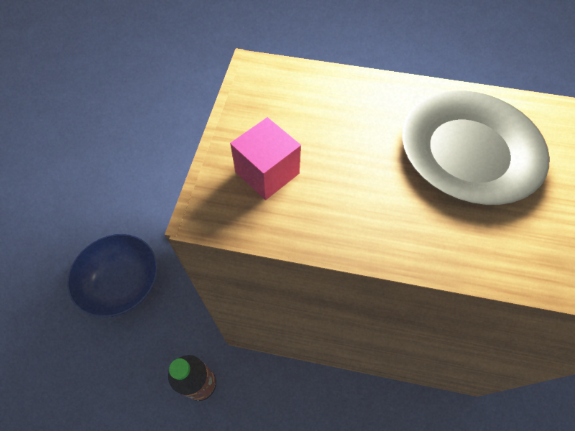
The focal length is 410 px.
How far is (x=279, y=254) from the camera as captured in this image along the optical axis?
1.295 feet

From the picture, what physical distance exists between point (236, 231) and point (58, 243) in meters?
0.730

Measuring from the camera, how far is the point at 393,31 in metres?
1.327

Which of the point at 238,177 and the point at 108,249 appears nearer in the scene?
the point at 238,177

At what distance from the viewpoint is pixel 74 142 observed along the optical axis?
1095 millimetres

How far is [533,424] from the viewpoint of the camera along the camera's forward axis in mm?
780

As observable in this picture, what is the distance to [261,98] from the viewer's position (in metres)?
0.493

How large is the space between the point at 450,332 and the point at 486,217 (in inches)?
5.97

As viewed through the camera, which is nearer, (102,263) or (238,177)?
(238,177)

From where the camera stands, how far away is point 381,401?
79.6 centimetres

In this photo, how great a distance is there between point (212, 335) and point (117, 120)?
0.665 m

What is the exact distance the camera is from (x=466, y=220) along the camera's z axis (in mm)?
415

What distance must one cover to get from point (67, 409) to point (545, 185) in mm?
877

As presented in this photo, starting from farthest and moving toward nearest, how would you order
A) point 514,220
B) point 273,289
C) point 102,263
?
point 102,263
point 273,289
point 514,220

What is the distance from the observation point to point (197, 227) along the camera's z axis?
408 millimetres

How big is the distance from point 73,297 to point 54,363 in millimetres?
135

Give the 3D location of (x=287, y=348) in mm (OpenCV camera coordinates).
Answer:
(-1, 247, 758)

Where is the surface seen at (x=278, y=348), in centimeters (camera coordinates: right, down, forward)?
(-1.7, 25.2, 77.4)

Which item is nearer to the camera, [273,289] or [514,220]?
[514,220]

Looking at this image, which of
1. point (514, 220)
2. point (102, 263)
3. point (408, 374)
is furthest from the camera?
point (102, 263)

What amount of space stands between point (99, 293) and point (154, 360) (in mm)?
195

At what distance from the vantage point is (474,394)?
785 mm

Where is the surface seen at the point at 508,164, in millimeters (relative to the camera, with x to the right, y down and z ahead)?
(240, -55, 444)
